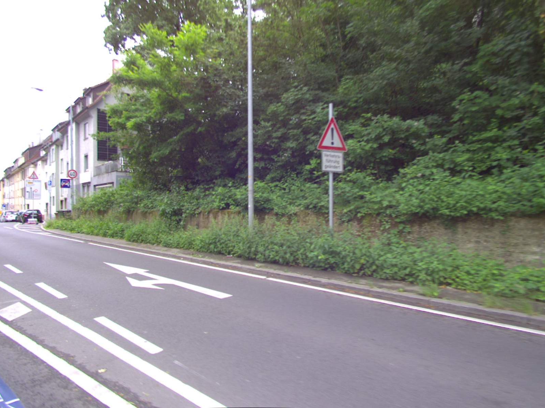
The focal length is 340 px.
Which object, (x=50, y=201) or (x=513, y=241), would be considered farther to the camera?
(x=50, y=201)

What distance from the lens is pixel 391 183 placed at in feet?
29.3

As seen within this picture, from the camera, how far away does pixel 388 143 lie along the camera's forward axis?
30.3ft

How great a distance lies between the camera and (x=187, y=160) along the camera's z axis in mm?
16694

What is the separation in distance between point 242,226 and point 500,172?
618 cm

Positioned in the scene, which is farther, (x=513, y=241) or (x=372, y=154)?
(x=372, y=154)

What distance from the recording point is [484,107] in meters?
7.77

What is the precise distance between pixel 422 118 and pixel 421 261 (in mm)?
4682

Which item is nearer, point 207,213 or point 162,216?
point 207,213

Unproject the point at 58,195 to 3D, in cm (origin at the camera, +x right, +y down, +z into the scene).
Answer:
(-2618, -97, 4024)

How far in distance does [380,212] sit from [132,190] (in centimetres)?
1378

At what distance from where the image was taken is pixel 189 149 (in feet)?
54.0

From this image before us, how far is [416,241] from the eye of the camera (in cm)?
710

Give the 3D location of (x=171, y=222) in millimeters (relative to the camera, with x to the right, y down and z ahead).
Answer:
(-3804, 690, 12632)

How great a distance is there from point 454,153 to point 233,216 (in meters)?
6.29

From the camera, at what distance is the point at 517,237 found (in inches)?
240

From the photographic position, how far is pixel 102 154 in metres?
29.8

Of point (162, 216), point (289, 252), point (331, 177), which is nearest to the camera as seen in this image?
point (289, 252)

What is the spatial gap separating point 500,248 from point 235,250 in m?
5.80

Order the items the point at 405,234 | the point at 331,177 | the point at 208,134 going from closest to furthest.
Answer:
the point at 405,234 → the point at 331,177 → the point at 208,134

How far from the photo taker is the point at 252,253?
8.49 metres

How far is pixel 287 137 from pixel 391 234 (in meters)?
5.48

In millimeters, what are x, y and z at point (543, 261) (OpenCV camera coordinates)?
(4445, 915, 5844)
